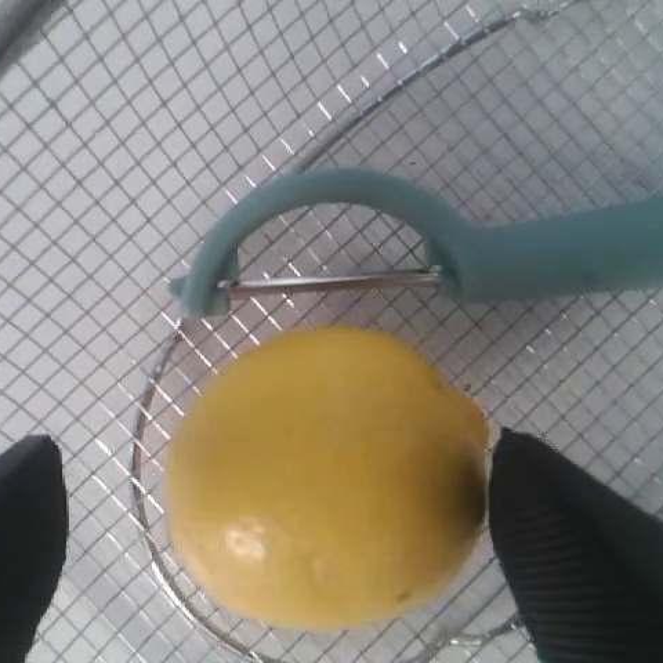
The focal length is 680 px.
### How far must the arm move sideways so the gripper is aligned with the lemon at 321,477 (cm)?
Right: 0.7 cm

